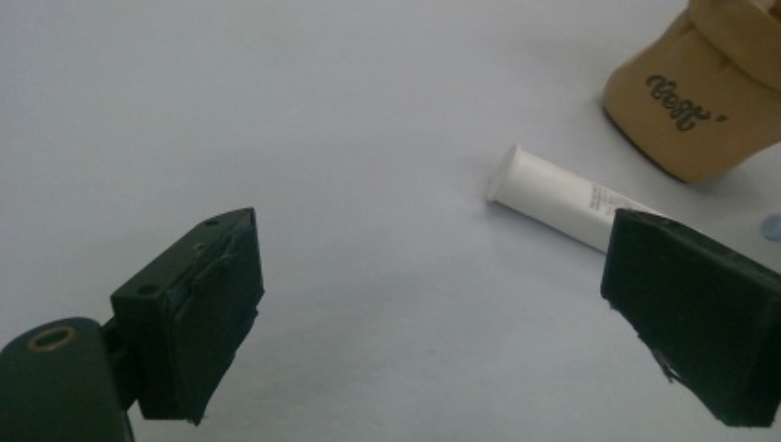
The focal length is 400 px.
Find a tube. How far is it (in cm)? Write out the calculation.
Location: (562, 196)
Endpoints: (558, 229), (582, 179)
Apparent span = sqrt((582 - 558)^2 + (229 - 179)^2) = 55 px
Actual span: about 2.3 cm
Depth = focal length * actual span / apparent span = 400 * 2.3 / 55 = 16.7 cm
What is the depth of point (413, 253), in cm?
15.9
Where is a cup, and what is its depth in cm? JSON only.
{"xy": [704, 98], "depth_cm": 18.1}
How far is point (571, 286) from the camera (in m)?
0.165
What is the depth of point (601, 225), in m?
0.162
